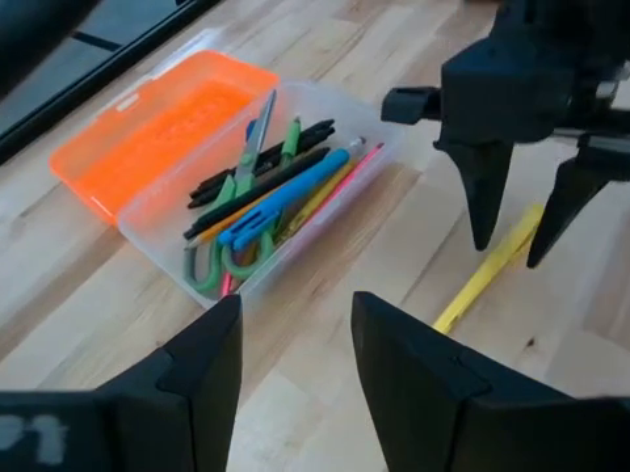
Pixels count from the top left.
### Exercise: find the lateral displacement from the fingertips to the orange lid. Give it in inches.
5 inches to the left

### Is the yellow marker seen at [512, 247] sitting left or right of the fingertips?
right

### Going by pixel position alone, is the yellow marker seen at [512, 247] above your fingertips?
yes

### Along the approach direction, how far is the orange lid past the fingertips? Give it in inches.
15 inches

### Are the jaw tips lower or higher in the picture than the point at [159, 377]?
higher

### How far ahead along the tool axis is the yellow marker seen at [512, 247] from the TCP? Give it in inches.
7 inches

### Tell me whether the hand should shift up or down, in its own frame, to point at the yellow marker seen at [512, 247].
down

